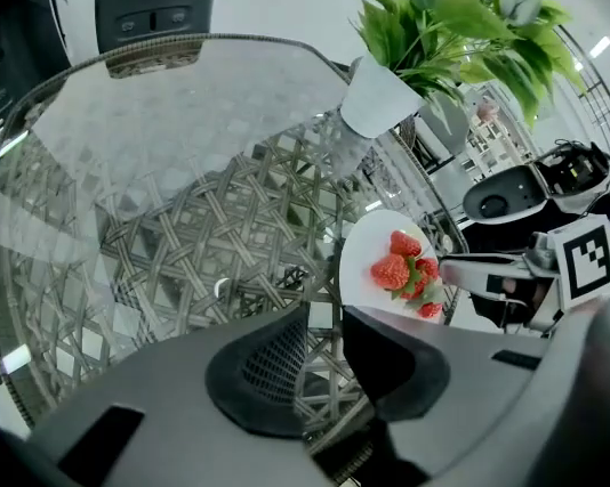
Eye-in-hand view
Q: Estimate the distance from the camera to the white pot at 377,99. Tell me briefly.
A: That's 16 centimetres.
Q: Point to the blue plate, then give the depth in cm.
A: I can't tell, because I don't see any blue plate.
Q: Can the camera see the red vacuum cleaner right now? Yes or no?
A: no
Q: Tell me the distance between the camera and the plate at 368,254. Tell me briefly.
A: Somewhere near 16 centimetres.
